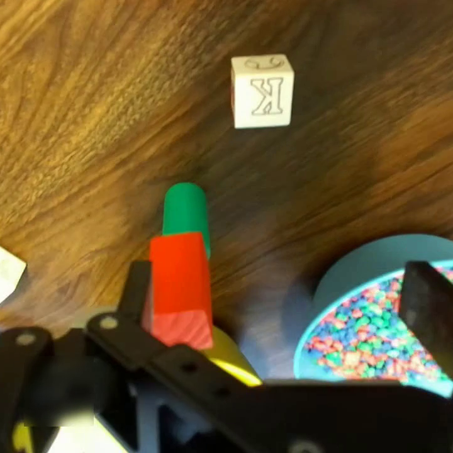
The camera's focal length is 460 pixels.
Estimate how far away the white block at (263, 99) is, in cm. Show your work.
Physical size: about 4.0 cm
Edges: (262, 55), (264, 128)
Size in pixels = sqrt((264 - 262)^2 + (128 - 55)^2) = 73 px
Distance = focal length * physical size / size in pixels = 460 * 4.0 / 73 = 25.2 cm
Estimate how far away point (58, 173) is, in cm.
30.6
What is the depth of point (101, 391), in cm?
11.5
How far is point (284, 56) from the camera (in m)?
0.26
